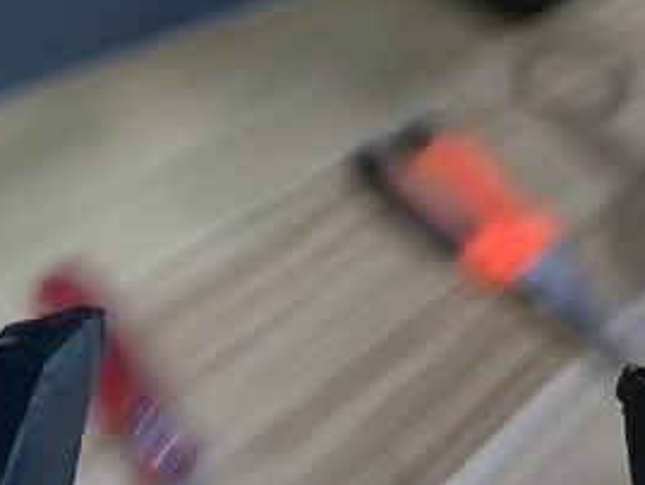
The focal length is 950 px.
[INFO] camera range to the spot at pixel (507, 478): 34.3cm.
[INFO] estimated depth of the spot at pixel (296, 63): 47.7cm.
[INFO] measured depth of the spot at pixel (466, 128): 47.6cm.
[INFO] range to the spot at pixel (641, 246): 44.9cm.
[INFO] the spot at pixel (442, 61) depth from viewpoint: 51.1cm.
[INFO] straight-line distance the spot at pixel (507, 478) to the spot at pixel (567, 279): 11.0cm.
